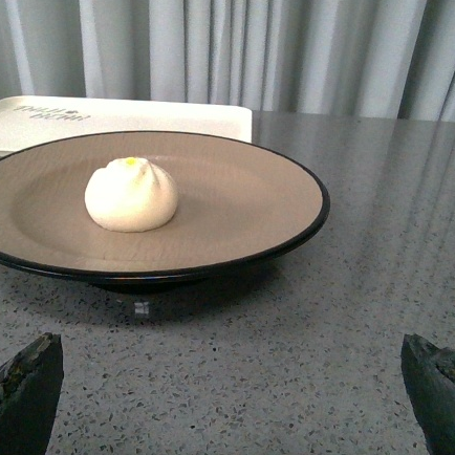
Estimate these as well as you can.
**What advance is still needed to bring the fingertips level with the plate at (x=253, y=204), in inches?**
Still 7.3 inches.

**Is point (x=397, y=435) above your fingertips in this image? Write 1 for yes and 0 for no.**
0.

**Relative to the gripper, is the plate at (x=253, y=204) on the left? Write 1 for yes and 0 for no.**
0

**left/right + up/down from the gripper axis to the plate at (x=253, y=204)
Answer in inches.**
Move the gripper 1.4 inches right and 1.7 inches down.

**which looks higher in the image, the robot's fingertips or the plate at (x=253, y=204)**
The plate at (x=253, y=204) is higher in the image.

